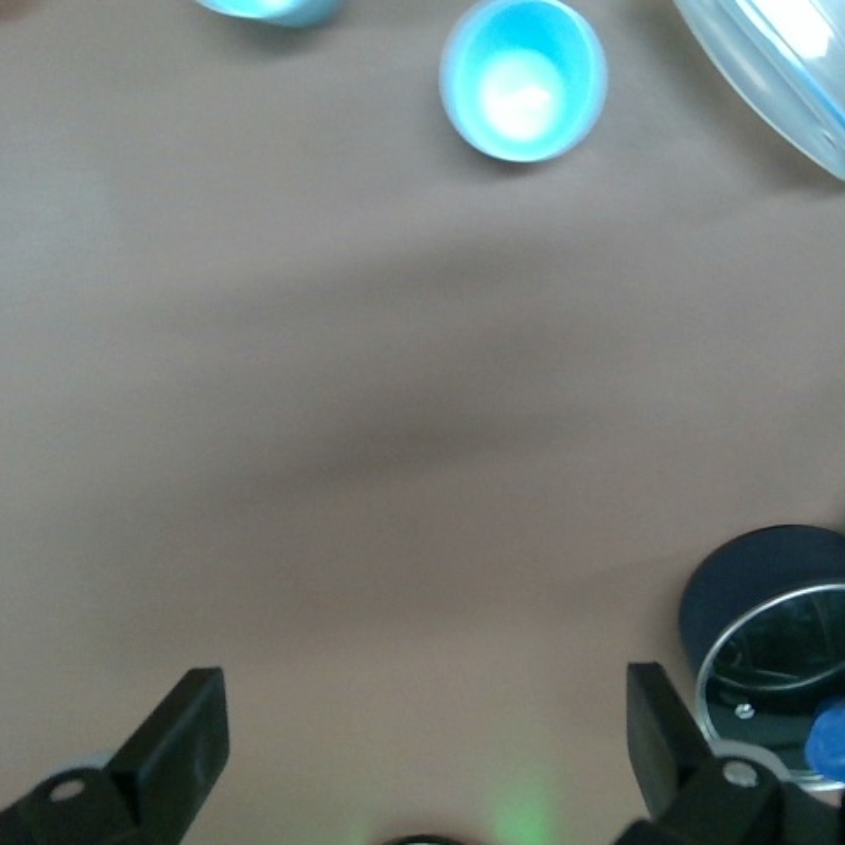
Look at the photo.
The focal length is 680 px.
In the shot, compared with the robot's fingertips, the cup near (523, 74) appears higher.
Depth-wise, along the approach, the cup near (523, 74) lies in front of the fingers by 27 centimeters.
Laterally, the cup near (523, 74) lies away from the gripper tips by 4 centimeters right.
